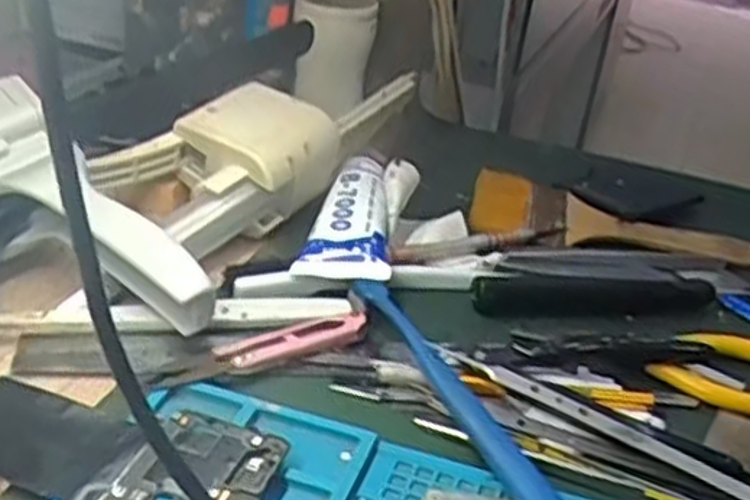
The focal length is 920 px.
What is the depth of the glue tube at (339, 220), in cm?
47.1
